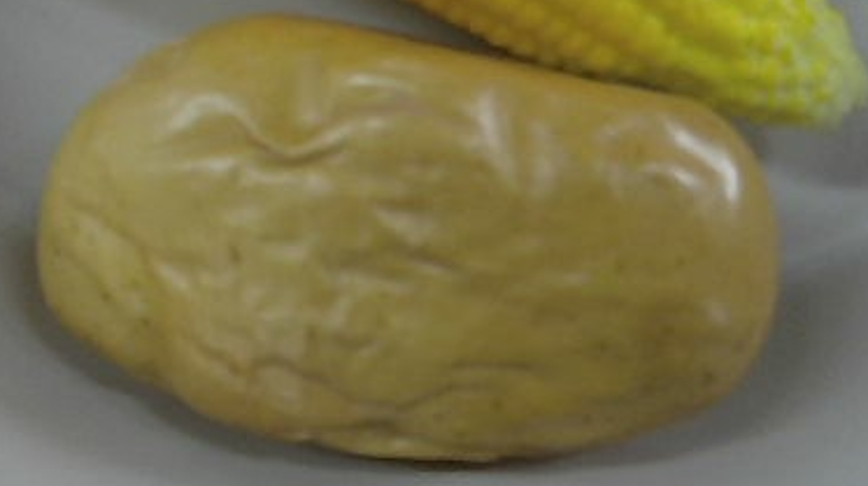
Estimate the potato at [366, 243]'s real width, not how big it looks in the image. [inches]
My estimate is 2.0 in.

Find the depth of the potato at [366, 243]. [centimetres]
It's roughly 12.7 cm from the lens.

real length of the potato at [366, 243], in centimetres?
Probably 9.2 cm.

